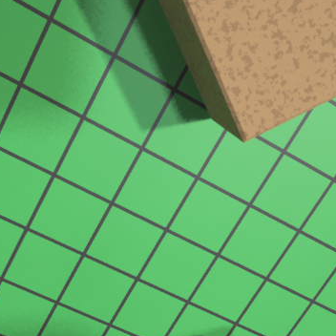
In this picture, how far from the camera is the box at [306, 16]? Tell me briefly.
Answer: Approximately 0.099 meters.
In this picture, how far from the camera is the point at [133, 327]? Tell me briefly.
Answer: Approximately 0.155 meters.
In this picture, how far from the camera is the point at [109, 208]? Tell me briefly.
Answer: Approximately 0.143 meters.
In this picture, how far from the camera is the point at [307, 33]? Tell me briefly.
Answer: Approximately 0.100 meters.
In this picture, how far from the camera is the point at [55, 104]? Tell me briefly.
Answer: Approximately 0.133 meters.
